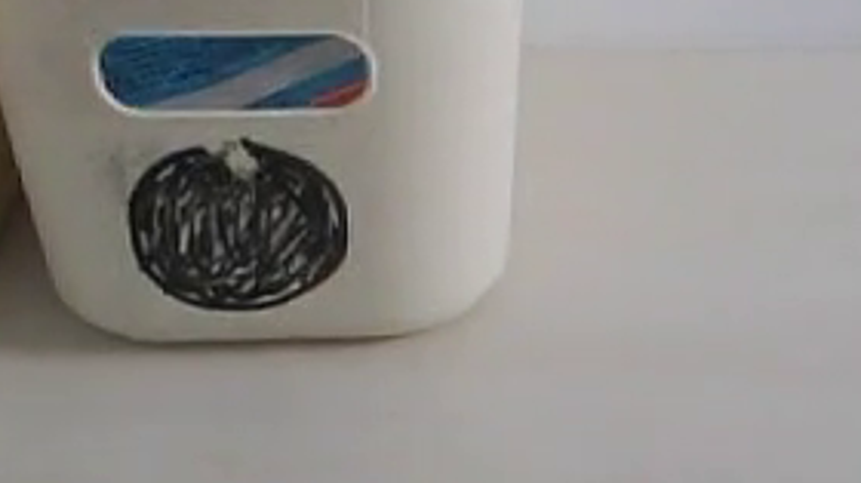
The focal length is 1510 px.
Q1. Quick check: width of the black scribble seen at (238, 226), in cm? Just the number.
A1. 7

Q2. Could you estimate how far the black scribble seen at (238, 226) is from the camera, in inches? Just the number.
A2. 18

